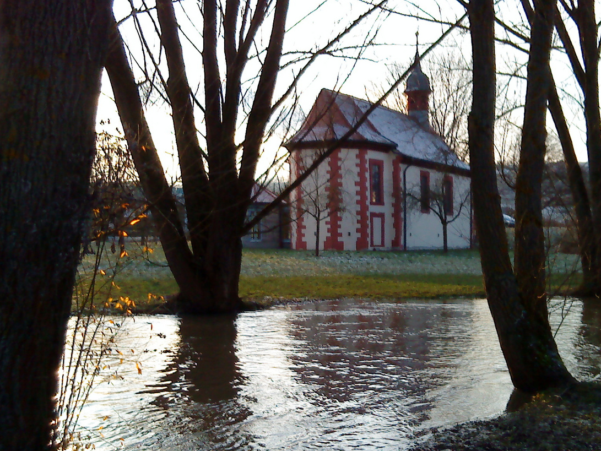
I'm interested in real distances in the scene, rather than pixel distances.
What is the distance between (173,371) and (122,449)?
2.87m

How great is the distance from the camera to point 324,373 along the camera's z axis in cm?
750

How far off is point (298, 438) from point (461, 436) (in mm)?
1129

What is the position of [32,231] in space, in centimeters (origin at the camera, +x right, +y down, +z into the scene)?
(-115, 3, 322)

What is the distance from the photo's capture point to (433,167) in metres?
43.7

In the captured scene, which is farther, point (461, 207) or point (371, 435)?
point (461, 207)

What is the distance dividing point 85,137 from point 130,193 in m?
0.68

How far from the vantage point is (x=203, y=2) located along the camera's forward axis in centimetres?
1199

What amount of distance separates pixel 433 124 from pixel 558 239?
41.2m

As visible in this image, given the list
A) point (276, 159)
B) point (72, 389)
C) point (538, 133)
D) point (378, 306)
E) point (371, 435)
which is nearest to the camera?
point (72, 389)

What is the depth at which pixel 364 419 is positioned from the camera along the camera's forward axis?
217 inches

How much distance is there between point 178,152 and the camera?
1074 cm

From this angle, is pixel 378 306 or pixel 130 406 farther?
pixel 378 306

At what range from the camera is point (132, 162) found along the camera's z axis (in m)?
4.30

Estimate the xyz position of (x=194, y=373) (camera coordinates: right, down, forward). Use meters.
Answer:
(-1.08, 1.51, 7.52)

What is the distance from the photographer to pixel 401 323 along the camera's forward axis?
468 inches

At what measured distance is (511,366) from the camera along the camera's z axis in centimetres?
580

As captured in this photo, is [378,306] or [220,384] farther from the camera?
[378,306]

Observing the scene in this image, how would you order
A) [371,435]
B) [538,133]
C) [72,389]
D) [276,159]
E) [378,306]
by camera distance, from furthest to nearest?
[378,306] > [276,159] > [538,133] > [371,435] > [72,389]

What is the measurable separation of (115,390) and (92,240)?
335 centimetres

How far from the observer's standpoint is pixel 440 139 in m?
43.4

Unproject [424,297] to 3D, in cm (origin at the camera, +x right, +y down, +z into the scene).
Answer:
(296, 172, 1726)

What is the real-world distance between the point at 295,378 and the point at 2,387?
4.31 metres
